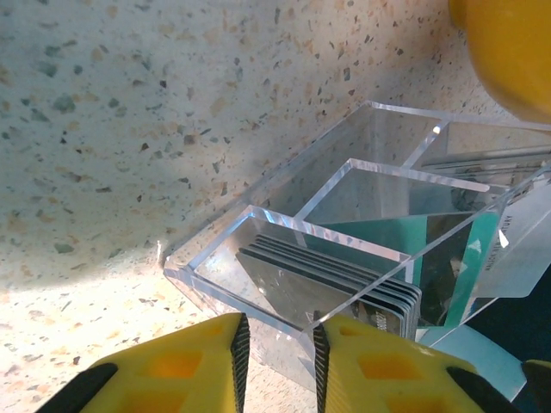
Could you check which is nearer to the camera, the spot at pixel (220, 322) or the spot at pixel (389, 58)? the spot at pixel (220, 322)
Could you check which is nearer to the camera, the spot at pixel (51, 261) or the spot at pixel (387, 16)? the spot at pixel (51, 261)
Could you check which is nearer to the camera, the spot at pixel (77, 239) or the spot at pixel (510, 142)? the spot at pixel (77, 239)
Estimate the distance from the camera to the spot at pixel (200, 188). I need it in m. approximately 0.098 meters
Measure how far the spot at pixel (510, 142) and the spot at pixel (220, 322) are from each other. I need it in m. approximately 0.108 meters
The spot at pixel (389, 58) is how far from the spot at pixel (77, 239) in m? approximately 0.117 meters
